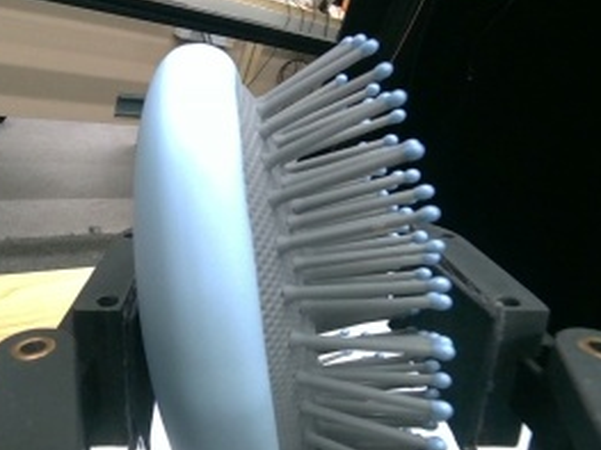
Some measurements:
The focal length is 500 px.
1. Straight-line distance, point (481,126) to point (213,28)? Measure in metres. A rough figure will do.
0.74 metres
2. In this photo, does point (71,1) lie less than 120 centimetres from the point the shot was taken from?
yep
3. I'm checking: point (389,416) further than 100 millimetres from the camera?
nope
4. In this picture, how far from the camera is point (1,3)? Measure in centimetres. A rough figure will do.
100 centimetres
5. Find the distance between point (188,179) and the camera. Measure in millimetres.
66 millimetres
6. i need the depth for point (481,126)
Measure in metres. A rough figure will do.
1.35 metres
